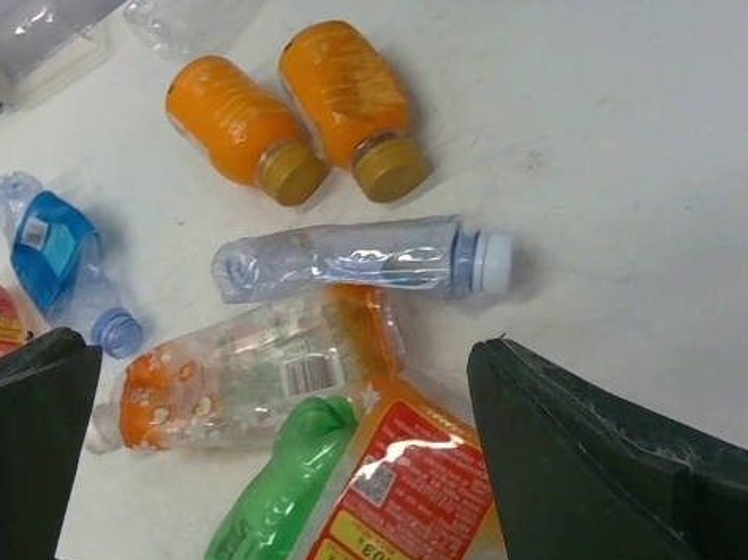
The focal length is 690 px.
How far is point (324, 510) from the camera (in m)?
0.262
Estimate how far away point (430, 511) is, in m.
0.242
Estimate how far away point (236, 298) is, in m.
0.415
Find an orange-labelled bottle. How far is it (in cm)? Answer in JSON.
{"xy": [222, 106], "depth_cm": 44.9}
